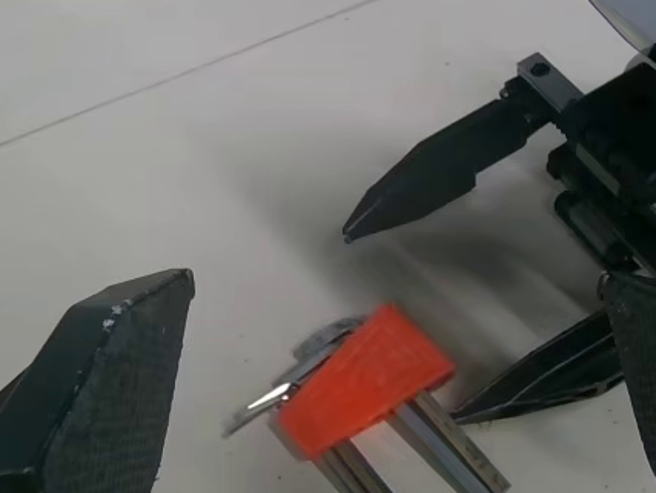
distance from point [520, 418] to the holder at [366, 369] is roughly 49 millimeters
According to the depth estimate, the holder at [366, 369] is 182 millimeters from the camera.
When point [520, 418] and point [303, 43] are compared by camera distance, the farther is point [303, 43].
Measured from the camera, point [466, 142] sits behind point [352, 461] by 27 millimeters.
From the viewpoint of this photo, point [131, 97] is 289 millimeters away.
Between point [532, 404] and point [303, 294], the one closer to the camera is point [532, 404].
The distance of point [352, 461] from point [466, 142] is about 106 millimeters.
